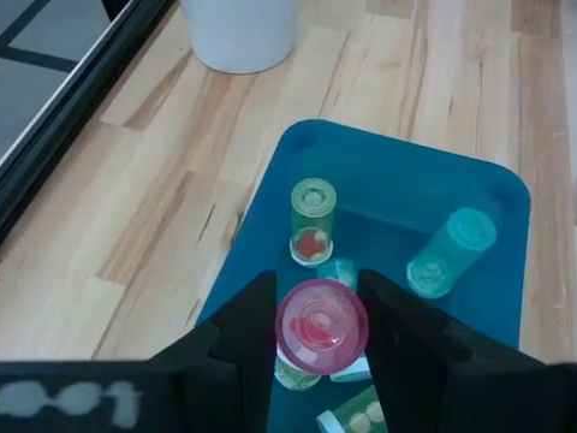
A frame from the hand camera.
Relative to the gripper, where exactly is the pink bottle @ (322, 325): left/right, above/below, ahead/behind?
left by 0.1 cm; down by 0.0 cm; back by 1.7 cm
